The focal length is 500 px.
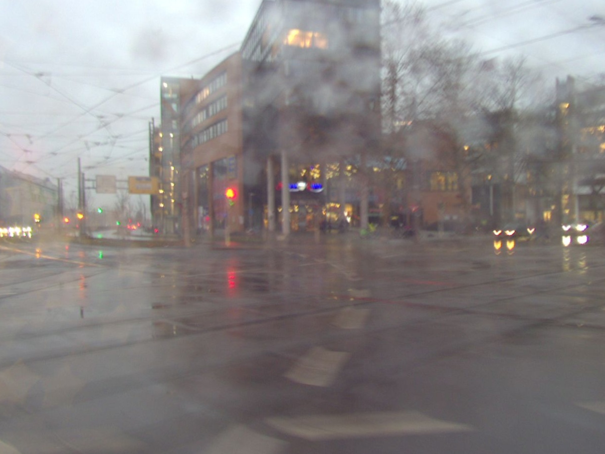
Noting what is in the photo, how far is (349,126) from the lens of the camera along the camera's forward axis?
1582 inches

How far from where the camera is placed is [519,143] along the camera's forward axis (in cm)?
5020

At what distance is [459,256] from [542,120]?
37.6m

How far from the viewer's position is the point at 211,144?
237ft

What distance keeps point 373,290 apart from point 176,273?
7.21 m

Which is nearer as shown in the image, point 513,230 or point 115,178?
point 513,230

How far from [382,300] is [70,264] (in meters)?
14.6

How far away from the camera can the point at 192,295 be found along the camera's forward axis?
9.98m

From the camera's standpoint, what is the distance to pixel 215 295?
10.0 m

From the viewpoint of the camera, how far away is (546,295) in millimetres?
9256

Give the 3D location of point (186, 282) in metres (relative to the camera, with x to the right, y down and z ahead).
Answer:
(-2.97, 1.37, 12.74)

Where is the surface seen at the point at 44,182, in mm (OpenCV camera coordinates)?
(-23441, -3907, 45515)

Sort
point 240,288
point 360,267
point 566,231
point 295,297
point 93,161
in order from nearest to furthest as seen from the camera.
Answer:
point 295,297
point 240,288
point 360,267
point 566,231
point 93,161

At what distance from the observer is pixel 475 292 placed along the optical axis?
987 cm

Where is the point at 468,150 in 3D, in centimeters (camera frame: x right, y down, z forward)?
(1751, -781, 5234)

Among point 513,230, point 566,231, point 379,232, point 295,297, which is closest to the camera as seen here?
point 295,297

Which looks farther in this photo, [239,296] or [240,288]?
[240,288]

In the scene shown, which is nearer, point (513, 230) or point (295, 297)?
point (295, 297)

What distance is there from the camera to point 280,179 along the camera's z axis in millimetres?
67098

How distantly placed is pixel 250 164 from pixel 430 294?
6049 centimetres

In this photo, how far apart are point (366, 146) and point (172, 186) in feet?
90.9

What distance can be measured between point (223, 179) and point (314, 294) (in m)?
60.9

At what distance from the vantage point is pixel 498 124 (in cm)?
5013
